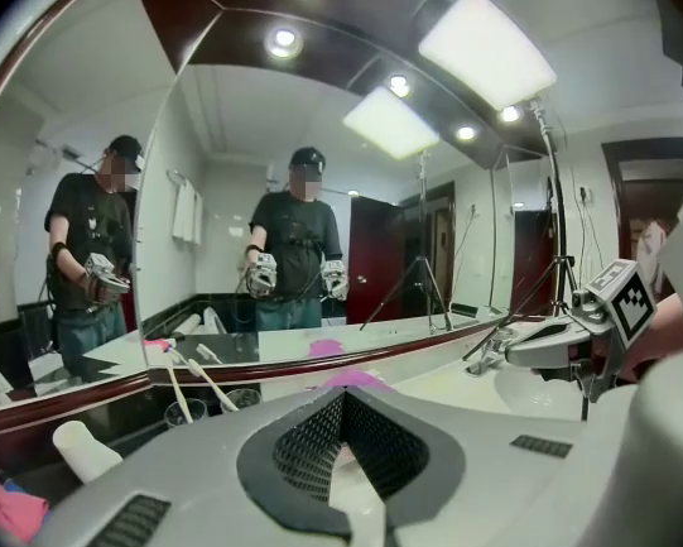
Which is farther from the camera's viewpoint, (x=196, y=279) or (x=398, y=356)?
(x=196, y=279)

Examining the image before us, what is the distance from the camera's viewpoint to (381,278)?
207.2 centimetres

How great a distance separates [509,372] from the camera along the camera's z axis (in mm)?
514

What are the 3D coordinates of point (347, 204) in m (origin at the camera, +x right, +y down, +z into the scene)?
(0.066, -0.739, 1.965)

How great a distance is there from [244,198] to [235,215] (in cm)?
17.2

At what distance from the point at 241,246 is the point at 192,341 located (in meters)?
1.080

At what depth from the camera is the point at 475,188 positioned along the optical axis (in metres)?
1.301

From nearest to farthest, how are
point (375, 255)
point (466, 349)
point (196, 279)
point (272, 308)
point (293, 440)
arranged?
1. point (293, 440)
2. point (466, 349)
3. point (272, 308)
4. point (196, 279)
5. point (375, 255)

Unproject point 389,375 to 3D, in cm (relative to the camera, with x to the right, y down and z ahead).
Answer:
(13.6, 28.7, 48.0)

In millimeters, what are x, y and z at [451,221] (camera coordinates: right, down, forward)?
(973, -474, 1535)

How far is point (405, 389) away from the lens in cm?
47.0

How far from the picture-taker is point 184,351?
0.592 m

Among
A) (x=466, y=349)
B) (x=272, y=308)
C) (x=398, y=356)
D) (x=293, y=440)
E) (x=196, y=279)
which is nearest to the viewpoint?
(x=293, y=440)

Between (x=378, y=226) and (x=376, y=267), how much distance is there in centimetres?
44.3

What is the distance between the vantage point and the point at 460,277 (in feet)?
4.710

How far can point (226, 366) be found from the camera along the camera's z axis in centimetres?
32.0

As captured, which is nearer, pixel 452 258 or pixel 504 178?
pixel 504 178

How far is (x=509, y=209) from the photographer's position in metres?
1.074

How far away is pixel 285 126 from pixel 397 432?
170.0 centimetres

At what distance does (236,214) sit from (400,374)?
176.3 centimetres

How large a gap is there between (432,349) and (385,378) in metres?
0.197

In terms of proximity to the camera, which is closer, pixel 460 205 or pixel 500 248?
pixel 500 248

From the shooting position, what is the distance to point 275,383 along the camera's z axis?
0.358 meters
